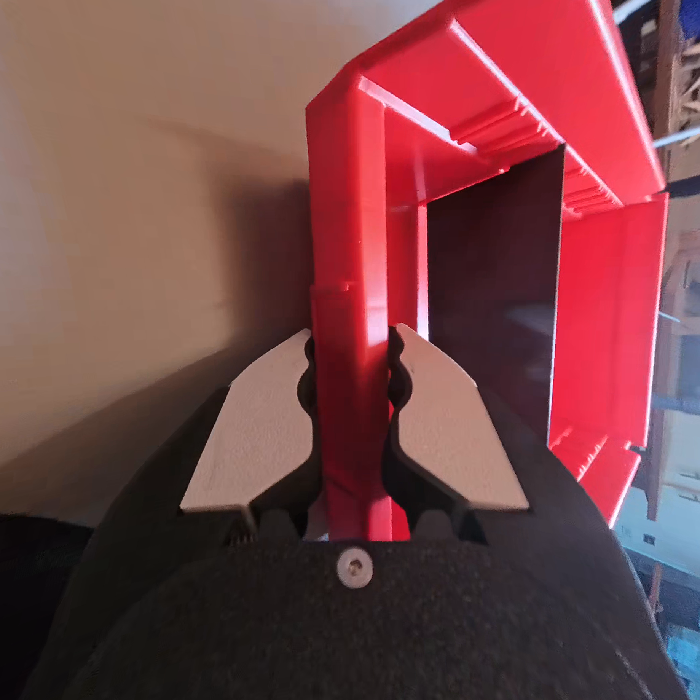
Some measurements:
Q1. What's the distance to the point at column 253, row 271 from the camera position? In centimetres, please. No need to be exact. Digits only.
A1. 13

Q2. What's the distance to the point at column 94, row 387 from the camera position? In centimetres, please. No need to be exact. Digits only.
A2. 10

Q3. What's the distance to the point at column 327, row 265 from the camera position? In centimetres, please. No need to be exact. Digits only.
A3. 11

Q4. What's the distance to the point at column 242, row 367 from the camera position? In centimetres, please. No need to be exact. Digits only.
A4. 13

